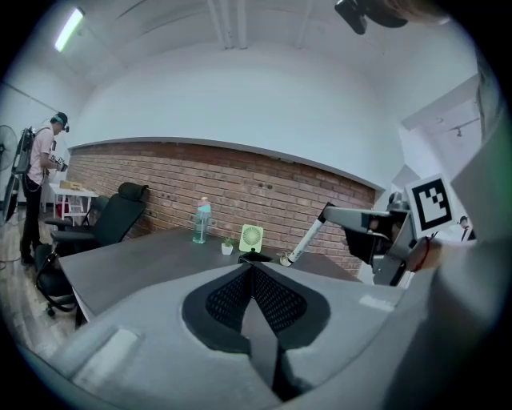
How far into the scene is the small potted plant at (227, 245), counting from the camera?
Approximately 62.7 cm.
